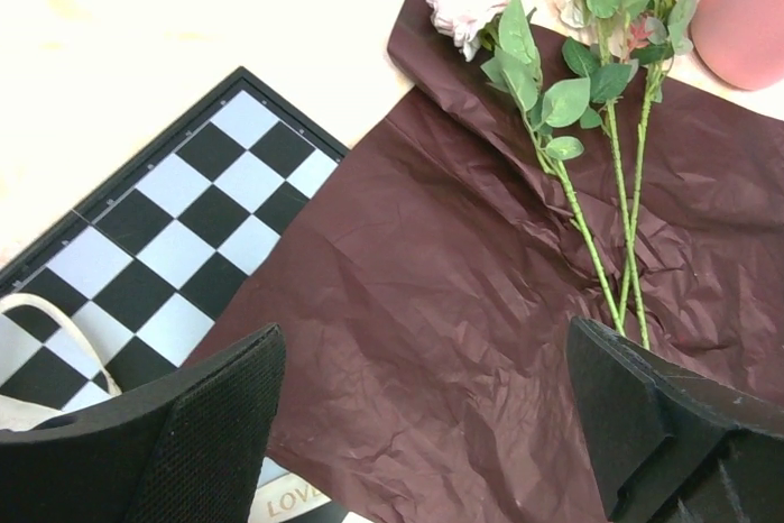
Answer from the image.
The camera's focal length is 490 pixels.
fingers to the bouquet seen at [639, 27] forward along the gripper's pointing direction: 38 cm
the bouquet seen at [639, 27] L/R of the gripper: right
